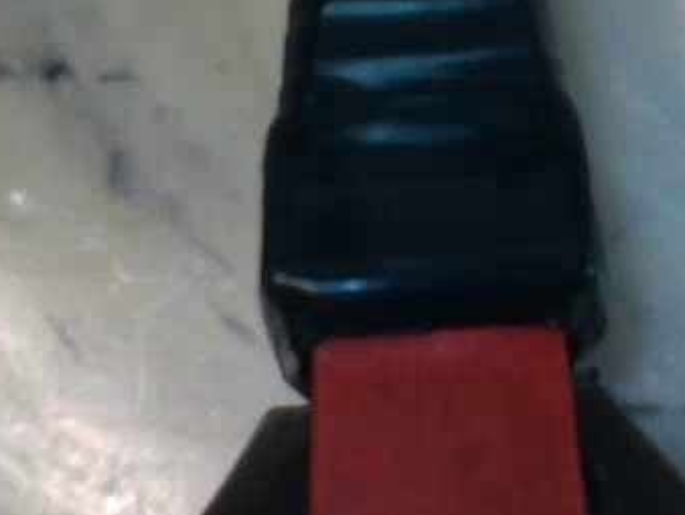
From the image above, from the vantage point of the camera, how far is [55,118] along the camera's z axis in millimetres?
156

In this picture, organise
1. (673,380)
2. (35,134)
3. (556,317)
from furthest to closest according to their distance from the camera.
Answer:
1. (35,134)
2. (673,380)
3. (556,317)

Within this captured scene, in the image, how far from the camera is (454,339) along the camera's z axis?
93mm

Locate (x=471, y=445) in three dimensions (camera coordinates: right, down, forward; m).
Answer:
(0.009, 0.014, 0.090)

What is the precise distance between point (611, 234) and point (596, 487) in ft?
0.18

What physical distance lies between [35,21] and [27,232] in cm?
2.7

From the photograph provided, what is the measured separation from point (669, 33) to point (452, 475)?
73mm

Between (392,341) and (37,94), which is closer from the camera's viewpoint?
(392,341)

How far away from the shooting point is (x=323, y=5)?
0.345 feet

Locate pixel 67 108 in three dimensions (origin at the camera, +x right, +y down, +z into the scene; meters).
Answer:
(-0.034, -0.019, 0.155)

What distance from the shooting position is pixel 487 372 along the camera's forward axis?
0.09 meters

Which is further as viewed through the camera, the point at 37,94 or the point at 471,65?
the point at 37,94

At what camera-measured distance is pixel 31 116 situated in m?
0.16

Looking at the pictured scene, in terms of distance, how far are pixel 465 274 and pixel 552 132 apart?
0.01 metres

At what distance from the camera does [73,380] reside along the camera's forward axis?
0.15 metres

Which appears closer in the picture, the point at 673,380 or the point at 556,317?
the point at 556,317

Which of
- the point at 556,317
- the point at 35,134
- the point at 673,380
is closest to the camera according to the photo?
the point at 556,317

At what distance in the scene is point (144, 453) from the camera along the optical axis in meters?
0.15

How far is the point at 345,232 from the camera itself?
0.310 ft

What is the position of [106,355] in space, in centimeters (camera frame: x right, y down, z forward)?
(-2.8, 1.2, 14.9)

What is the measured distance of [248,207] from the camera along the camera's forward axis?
148 mm

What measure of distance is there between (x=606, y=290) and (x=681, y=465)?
0.067 ft
